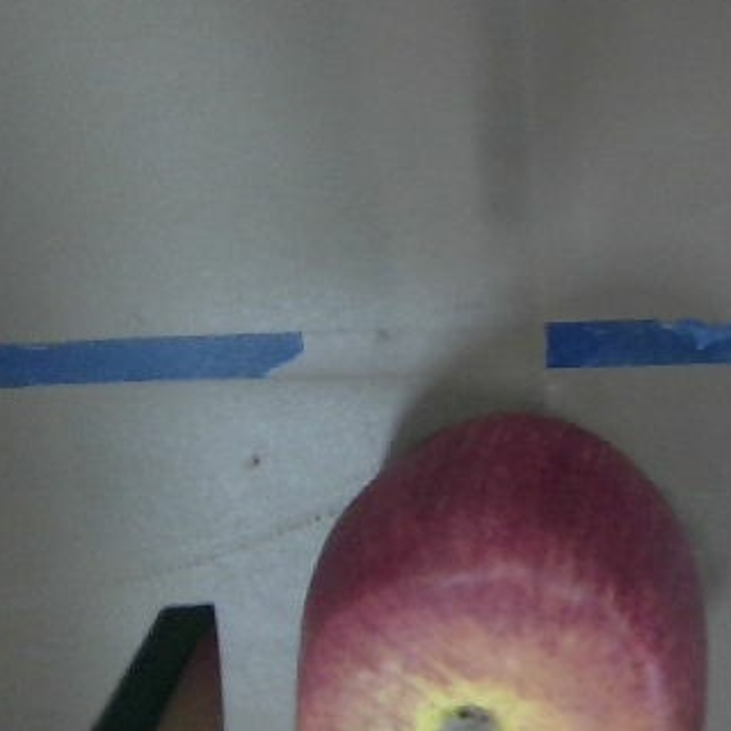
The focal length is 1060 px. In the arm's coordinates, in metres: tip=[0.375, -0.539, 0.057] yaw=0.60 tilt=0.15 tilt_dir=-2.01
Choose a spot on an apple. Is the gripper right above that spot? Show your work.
Apple: pixel (505, 627)
Where the gripper would land: (536, 610)
Offset right in the picture: about -0.004 m
Offset up in the picture: about -0.003 m
Picture right, in the arm's axes = (cos(yaw), sin(yaw)) = (cos(0.60), sin(0.60)) = (0.825, 0.565)
Picture up, in the arm's axes = (-sin(yaw), cos(yaw)) = (-0.565, 0.825)
Move = offset right * picture right + offset up * picture up = -0.004 * (0.825, 0.565) + (-0.003) * (-0.565, 0.825) = (-0.002, -0.005) m
Goal = tip + move = (0.375, -0.539) + (-0.002, -0.005) = (0.373, -0.544) m
Length of the move = sqrt((-0.002)^2 + (-0.005)^2) = 0.005 m
Lined up (within 0.02 m)? 0.005 < 0.02, so yes
